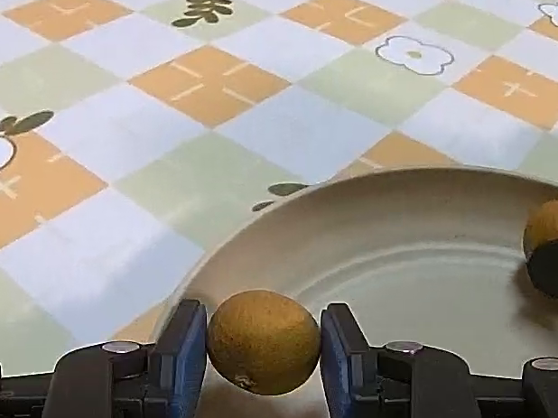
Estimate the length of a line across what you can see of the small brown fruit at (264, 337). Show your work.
Physical span ≈ 2.5 cm
Edges: (264, 290), (264, 395)
Span in the image = 395 - 290 = 105 px
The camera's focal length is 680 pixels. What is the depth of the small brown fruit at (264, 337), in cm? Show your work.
Depth = focal length · physical span / span in the image = 680 · 2.5 / 105 = 16.2 cm
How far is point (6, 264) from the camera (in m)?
0.217
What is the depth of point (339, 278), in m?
0.211
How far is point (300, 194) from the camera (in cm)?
21.4
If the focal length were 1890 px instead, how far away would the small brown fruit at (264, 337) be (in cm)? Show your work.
Depth = focal length · physical span / span in the image = 1890 · 2.5 / 105 = 45.0 cm
